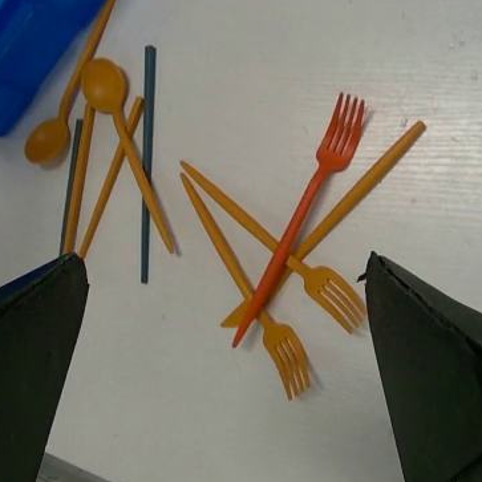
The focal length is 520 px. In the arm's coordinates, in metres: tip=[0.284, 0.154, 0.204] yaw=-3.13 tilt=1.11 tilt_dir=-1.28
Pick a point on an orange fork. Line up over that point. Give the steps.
Orange fork: pixel (340, 144)
Going straight down, the gripper lands at: (387, 277)
Error right in the picture ~ -0.026 m
Error up in the picture ~ 0.084 m
Picture right, in the arm's axes = (cos(yaw), sin(yaw)) = (cos(-3.13), sin(-3.13)) = (-1.000, -0.012)
Picture up, in the arm's axes = (-sin(yaw), cos(yaw)) = (0.012, -1.000)
Move = error right * picture right + error up * picture up = -0.026 * (-1.000, -0.012) + 0.084 * (0.012, -1.000) = (0.027, -0.084) m
New position = tip + move = (0.284, 0.154) + (0.027, -0.084) = (0.311, 0.070) m
Distance to move = sqrt(0.027**2 + (-0.084)**2) = 0.088 m
Lined up already (within 0.02 m)? 0.088 >= 0.02, so no
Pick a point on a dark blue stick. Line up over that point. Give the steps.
Dark blue stick: pixel (148, 51)
Going straight down, the gripper lands at: (387, 277)
Error right in the picture ~ -0.180 m
Error up in the picture ~ 0.177 m
Picture right, in the arm's axes = (cos(yaw), sin(yaw)) = (cos(-3.13), sin(-3.13)) = (-1.000, -0.012)
Picture up, in the arm's axes = (-sin(yaw), cos(yaw)) = (0.012, -1.000)
Move = error right * picture right + error up * picture up = -0.180 * (-1.000, -0.012) + 0.177 * (0.012, -1.000) = (0.182, -0.175) m
New position = tip + move = (0.284, 0.154) + (0.182, -0.175) = (0.466, -0.021) m
Distance to move = sqrt(0.182**2 + (-0.175)**2) = 0.252 m
Lined up already (within 0.02 m)? 0.252 >= 0.02, so no
